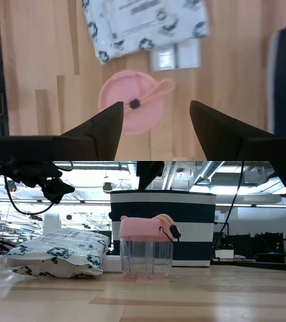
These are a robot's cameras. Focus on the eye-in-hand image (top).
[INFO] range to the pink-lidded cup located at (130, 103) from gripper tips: 8.3 cm
